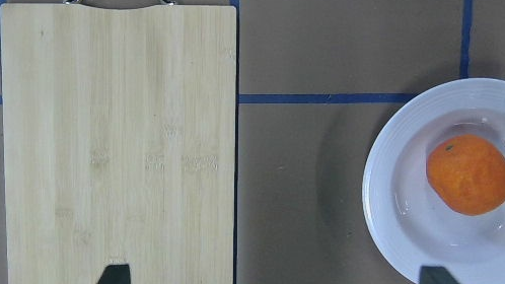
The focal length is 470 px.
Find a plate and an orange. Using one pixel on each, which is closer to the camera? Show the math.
Plate: pixel (491, 250), depth ≈ 49.7 cm
Orange: pixel (471, 173), depth ≈ 43.6 cm
Compare the depths: 43.6 < 49.7
Answer: orange
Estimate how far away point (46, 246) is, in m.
0.511
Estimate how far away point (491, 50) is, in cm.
49.1
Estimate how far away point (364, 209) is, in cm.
48.3
